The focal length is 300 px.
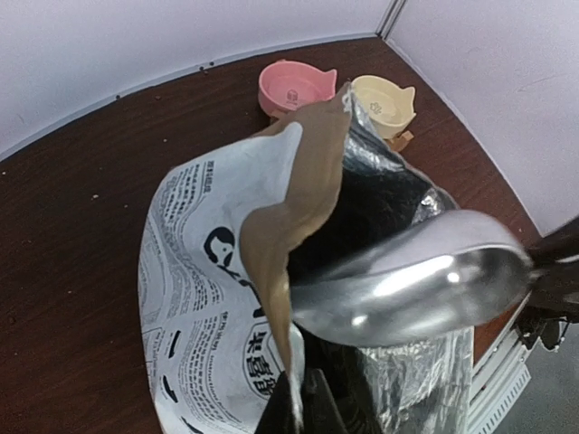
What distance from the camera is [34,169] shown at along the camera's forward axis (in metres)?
0.366

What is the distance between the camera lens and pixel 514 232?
1.736 ft

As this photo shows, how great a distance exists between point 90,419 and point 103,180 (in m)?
0.334

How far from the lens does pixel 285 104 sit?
479mm

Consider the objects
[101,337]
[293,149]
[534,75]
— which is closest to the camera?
[293,149]

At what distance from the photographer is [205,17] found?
44.1 cm

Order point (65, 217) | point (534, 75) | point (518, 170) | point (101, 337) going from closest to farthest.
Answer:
point (101, 337) → point (65, 217) → point (534, 75) → point (518, 170)

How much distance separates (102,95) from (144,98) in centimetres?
8.9

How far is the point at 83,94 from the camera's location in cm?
41.6

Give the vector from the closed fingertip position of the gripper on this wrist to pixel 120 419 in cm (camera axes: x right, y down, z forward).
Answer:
(-21.8, 18.4, 18.6)

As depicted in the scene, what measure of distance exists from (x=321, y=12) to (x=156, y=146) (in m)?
0.470

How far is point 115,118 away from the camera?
432mm

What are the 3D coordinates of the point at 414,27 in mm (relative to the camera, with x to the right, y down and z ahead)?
(309, -523, 647)

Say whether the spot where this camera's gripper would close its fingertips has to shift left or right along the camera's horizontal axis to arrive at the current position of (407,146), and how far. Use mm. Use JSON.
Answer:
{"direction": "right", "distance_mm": 208}

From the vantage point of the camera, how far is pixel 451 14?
1.780ft

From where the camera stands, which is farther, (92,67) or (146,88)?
(146,88)

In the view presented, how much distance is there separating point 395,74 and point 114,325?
2.408ft

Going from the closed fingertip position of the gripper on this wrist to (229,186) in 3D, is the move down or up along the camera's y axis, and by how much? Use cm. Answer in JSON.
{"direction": "up", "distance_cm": 7.3}

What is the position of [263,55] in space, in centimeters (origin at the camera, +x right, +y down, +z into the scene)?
(-7.0, -35.2, 56.1)

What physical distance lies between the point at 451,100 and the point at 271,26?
48.0 centimetres

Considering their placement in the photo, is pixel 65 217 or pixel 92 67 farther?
pixel 92 67

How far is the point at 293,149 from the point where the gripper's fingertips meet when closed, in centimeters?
9.7

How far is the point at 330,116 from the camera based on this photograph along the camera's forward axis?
12.7 centimetres

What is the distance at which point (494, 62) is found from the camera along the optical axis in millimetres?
525

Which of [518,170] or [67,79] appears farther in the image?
[518,170]

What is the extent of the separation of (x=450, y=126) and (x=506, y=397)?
566mm

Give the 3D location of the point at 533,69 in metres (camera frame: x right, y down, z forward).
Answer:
(0.500, -0.333, 0.453)
